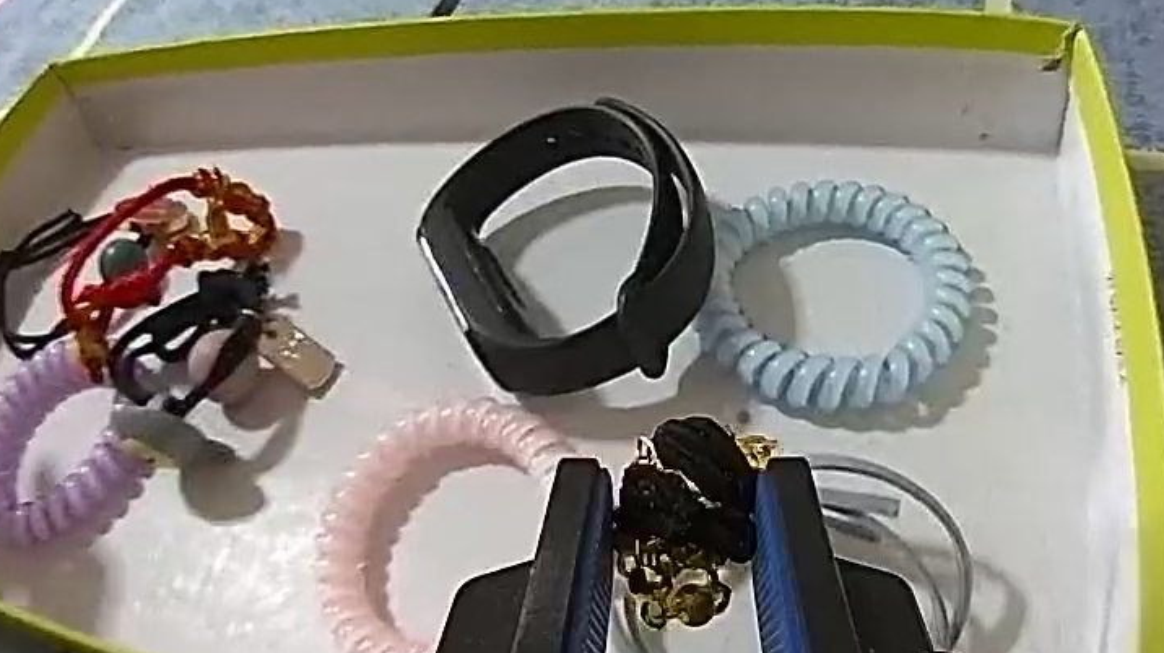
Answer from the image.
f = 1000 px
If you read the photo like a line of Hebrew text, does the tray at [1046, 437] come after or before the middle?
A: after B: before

B

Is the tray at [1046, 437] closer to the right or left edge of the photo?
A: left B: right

B

